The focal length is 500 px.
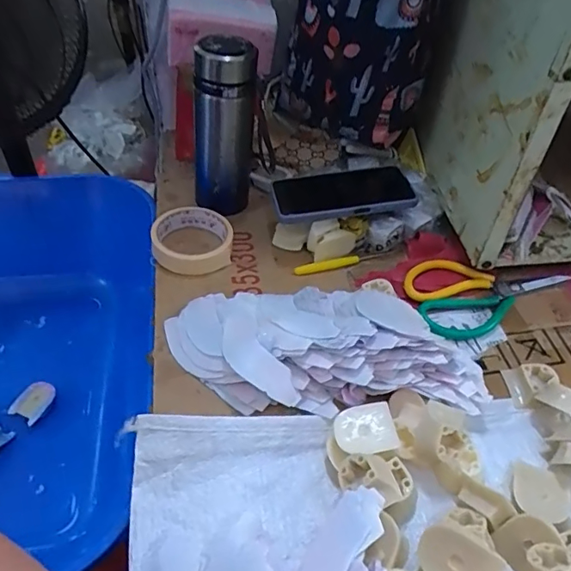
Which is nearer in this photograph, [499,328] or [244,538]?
[244,538]

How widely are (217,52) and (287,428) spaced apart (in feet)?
1.221

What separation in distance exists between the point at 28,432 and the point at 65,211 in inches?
13.09

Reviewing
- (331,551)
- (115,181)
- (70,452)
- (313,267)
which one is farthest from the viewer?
(115,181)

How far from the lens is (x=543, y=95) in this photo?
16.09 inches

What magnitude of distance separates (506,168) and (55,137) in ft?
3.596

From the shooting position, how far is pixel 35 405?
26.46 inches

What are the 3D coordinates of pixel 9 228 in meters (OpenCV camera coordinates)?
(-0.431, -0.089, 0.785)

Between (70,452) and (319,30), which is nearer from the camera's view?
(319,30)

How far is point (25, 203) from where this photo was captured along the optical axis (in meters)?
0.785

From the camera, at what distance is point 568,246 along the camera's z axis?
562mm

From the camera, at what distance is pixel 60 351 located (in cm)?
76.3

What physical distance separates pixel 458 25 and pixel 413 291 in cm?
29.9

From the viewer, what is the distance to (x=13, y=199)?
0.783m

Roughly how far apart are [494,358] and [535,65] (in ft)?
0.892

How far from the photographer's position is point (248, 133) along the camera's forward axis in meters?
0.588

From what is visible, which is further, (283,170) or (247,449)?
(283,170)

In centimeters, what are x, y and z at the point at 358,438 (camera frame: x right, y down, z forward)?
(6.0, 12.5, 41.3)

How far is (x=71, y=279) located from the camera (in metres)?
0.820

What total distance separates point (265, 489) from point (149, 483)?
3.67 inches

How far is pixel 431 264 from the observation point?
574 mm

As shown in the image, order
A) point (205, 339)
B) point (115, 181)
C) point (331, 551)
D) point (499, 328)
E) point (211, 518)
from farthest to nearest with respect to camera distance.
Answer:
1. point (115, 181)
2. point (499, 328)
3. point (205, 339)
4. point (211, 518)
5. point (331, 551)

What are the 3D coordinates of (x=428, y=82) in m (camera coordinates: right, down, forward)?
(0.170, -0.242, 0.599)
